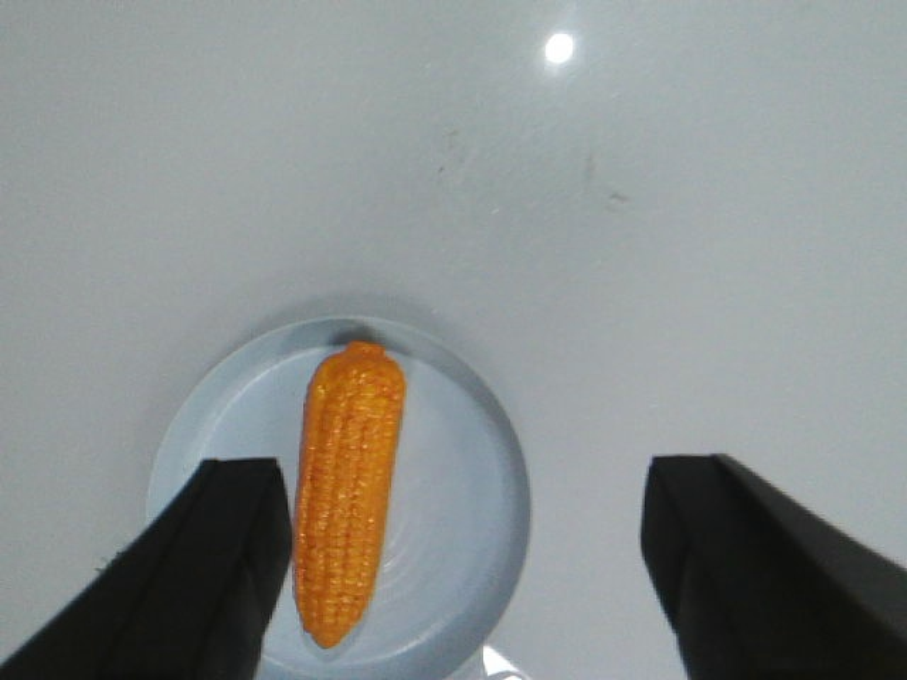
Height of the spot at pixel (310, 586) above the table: 3.5 centimetres
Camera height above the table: 35.6 centimetres
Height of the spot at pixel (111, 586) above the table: 27.5 centimetres
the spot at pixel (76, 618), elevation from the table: 28.0 centimetres
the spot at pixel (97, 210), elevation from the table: 0.0 centimetres
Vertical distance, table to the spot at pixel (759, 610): 27.4 centimetres
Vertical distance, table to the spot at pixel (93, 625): 28.0 centimetres
